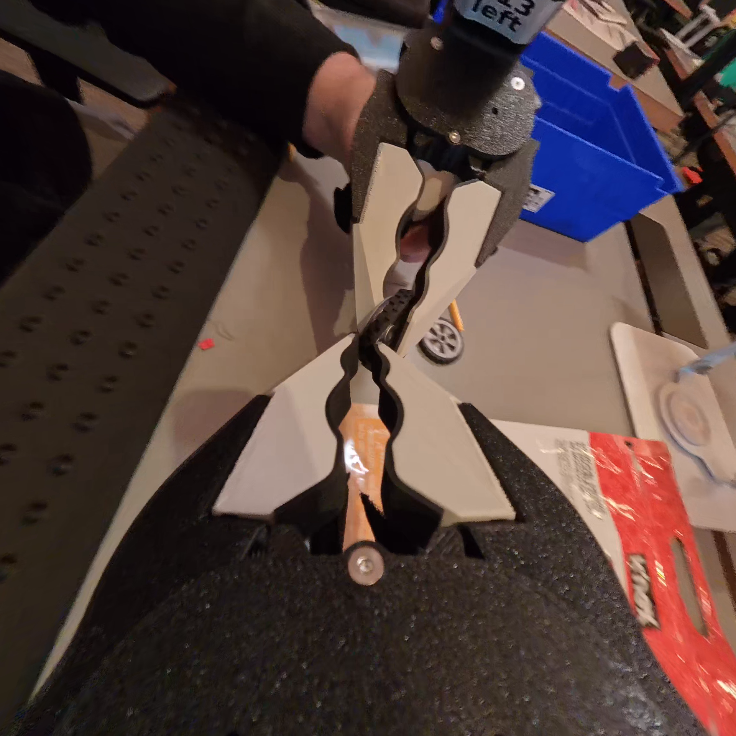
[INFO] camera-nearest of the spot at pixel <472, 421> and the spot at pixel <66, 523>: the spot at pixel <472, 421>
[INFO] deeper object, the spot at pixel <261, 436> vs the spot at pixel <724, 380>: the spot at pixel <724, 380>
[INFO] camera depth of the spot at pixel <337, 432>: 8.2 centimeters
[INFO] depth of the spot at pixel <300, 714>: 3.7 centimeters
